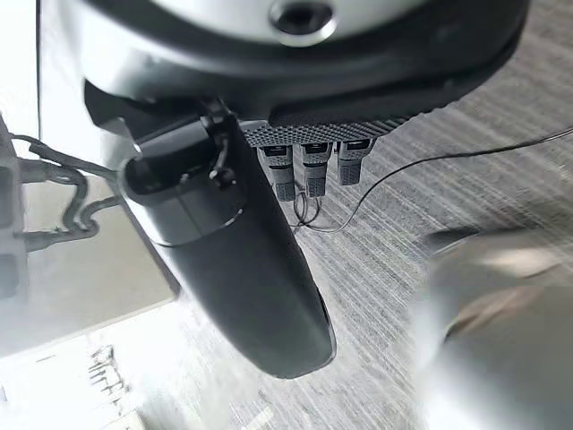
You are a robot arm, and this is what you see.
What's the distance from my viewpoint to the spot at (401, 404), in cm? 69.5 cm
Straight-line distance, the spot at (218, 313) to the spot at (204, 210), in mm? 30 mm
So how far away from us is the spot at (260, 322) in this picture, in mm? 76 mm
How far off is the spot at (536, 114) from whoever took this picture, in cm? 44.5 cm
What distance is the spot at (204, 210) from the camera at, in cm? 6.1 cm
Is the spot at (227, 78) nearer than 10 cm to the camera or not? yes
